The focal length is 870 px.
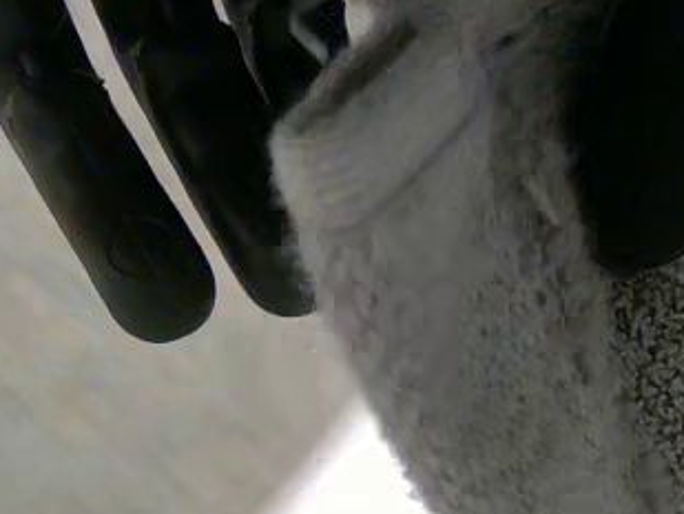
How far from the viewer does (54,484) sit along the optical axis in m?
0.567

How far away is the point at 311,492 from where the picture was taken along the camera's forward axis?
0.596 meters

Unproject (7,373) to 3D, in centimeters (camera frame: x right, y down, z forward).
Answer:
(-21.0, 7.4, 55.3)

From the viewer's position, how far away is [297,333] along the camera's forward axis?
624 mm

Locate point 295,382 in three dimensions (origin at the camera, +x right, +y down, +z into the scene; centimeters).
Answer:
(-3.3, 9.1, 62.5)

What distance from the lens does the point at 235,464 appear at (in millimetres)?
611

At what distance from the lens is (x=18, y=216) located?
1.809 ft

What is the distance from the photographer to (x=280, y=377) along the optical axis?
0.621 metres

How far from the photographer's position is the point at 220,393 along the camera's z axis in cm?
60.5

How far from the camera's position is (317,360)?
0.630 m

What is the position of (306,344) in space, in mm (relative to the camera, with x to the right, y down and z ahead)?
(-25, 64, 627)

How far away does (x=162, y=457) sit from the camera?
0.593 meters
